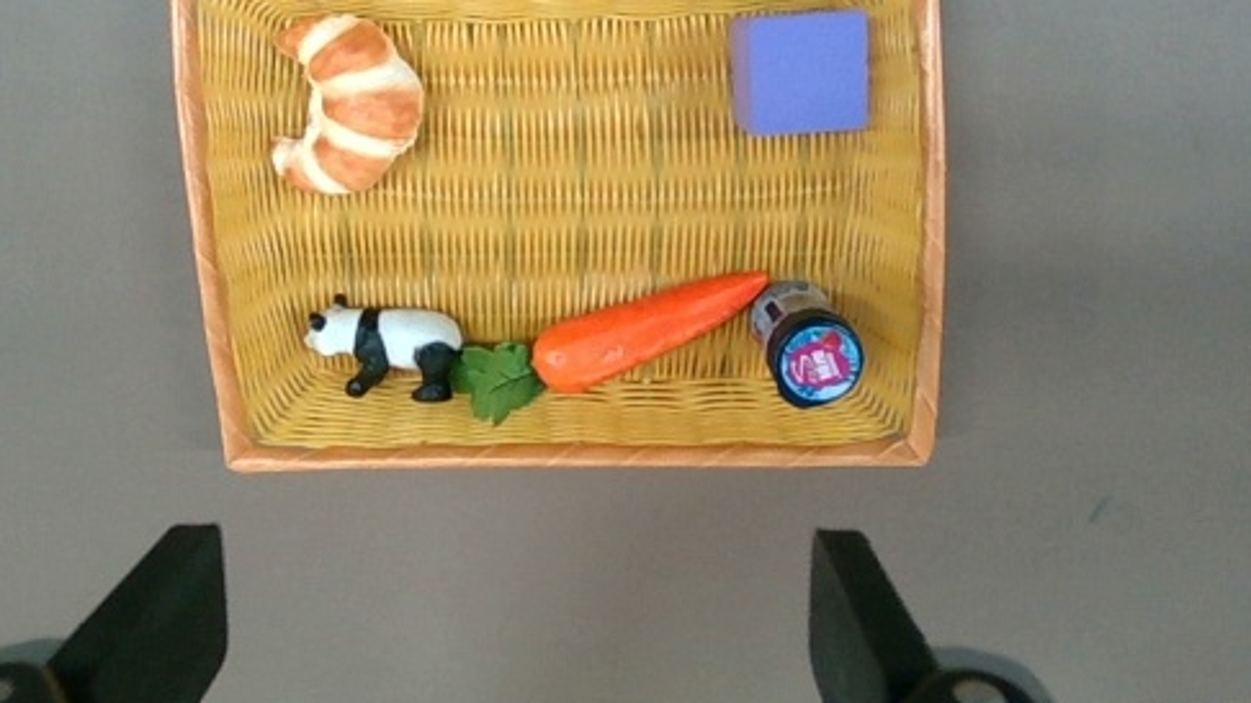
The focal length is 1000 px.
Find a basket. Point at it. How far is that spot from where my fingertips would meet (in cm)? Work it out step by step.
Where the fingertips would meet: pixel (517, 589), depth ≈ 16.4 cm
Basket: pixel (580, 176), depth ≈ 58.4 cm
Ahead = object depth − fingertip depth = 58.4 − 16.4 = 42.0 cm
Right of the fingertips ≈ 1.1 cm
Down from the fingertips ≈ -8.3 cm
Total distance = √(ahead² + right² + down²) = √(42.0² + 1.1² + (-8.3)²) = 42.8 cm
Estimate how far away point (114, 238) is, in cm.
59.6
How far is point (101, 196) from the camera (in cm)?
59.2
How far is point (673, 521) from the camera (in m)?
0.625
